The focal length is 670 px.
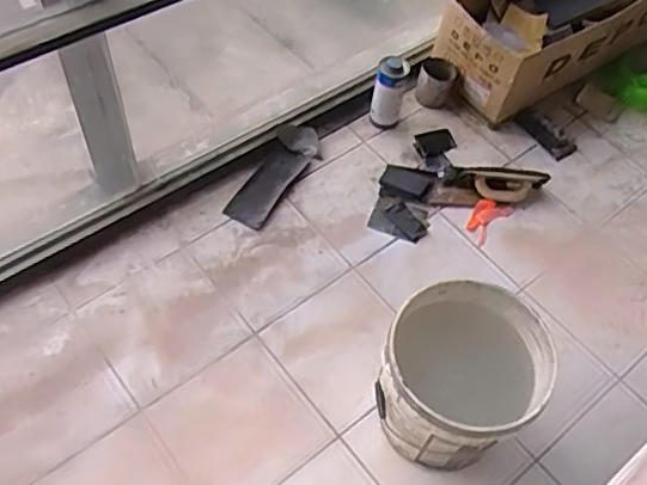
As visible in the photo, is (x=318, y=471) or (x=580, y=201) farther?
(x=580, y=201)

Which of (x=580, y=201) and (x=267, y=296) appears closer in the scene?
(x=267, y=296)

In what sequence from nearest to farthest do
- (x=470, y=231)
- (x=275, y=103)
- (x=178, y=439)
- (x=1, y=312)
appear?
(x=178, y=439) → (x=1, y=312) → (x=470, y=231) → (x=275, y=103)

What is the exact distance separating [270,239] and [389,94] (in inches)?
20.95

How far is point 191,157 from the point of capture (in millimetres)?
1879

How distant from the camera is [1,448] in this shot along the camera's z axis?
1.536 m

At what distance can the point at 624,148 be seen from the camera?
2.057 metres

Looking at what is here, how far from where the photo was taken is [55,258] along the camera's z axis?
1.692m

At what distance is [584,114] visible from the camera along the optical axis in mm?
2100

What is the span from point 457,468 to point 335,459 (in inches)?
10.39

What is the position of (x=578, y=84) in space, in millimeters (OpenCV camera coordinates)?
(802, -499, 2101)

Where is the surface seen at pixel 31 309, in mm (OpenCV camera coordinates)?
(-729, 169, 1666)

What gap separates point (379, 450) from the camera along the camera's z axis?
1459 mm

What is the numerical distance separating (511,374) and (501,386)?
0.030m

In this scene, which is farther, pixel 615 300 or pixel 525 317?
pixel 615 300

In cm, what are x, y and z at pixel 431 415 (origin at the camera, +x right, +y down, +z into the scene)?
(19.0, 30.5, 117.9)

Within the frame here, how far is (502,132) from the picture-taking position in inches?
78.92

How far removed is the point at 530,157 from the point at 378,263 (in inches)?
23.79

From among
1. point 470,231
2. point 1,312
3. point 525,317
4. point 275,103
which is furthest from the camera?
point 275,103

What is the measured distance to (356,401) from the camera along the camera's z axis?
151.8 centimetres

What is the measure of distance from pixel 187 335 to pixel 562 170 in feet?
3.892

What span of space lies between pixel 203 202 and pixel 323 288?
16.51 inches

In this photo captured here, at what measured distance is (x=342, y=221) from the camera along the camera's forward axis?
1.816 metres
